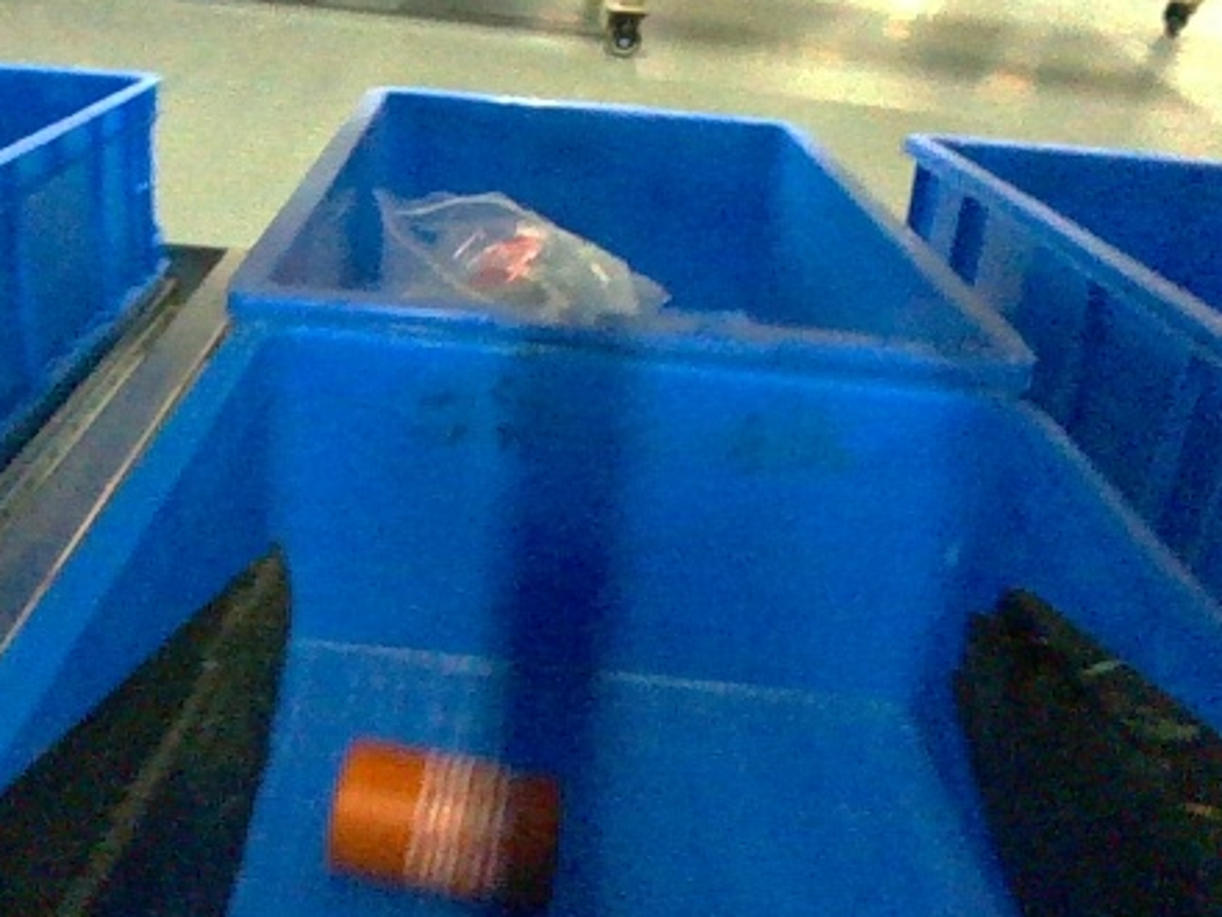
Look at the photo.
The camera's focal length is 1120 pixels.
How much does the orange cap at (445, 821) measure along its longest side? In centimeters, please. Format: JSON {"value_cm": 8.1}
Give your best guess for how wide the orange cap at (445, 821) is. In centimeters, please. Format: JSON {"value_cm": 4.8}
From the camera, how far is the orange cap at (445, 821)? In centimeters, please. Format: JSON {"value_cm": 39.4}
